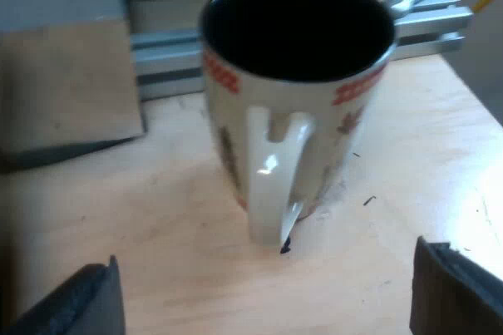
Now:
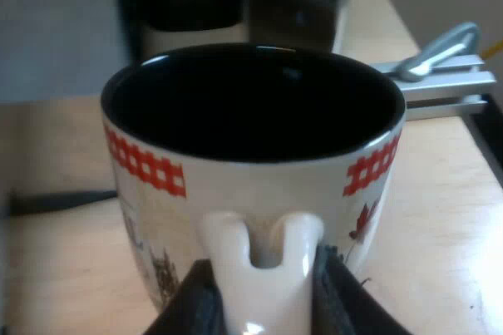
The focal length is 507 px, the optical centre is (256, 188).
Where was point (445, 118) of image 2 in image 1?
[427, 56]
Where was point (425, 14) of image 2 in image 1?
hidden
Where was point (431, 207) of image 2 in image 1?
[425, 129]
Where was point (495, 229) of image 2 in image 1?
[486, 144]
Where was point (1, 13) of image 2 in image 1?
out of view
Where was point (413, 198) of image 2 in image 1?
[407, 123]
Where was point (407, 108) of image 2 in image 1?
[392, 46]
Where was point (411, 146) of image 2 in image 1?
[400, 81]
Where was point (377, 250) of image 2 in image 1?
[380, 168]
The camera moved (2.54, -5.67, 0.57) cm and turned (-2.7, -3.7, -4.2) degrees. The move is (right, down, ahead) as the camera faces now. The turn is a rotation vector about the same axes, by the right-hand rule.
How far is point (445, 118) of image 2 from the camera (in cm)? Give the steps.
In image 1: (427, 56)
Lens distortion: small
With the camera's turn undone = (427, 56) rotated by (2.7, 3.7, 4.2) degrees = (477, 41)
Disparity in y = 41 - 118 = -77 px
Pixels from centre = 41 - 188 = -147 px
Depth = (focal length * move down - pixels from centre * move ahead) / disparity = (507 * (-5.67) - (-147) * 0.57) / (-77) = (-2874.69 - (-83.79)) / (-77) = -2790.9 / (-77) = 36.2 cm
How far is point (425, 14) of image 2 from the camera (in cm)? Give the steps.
In image 1: hidden, so can't triangulate
Estimated depth ≈ 121.9 cm
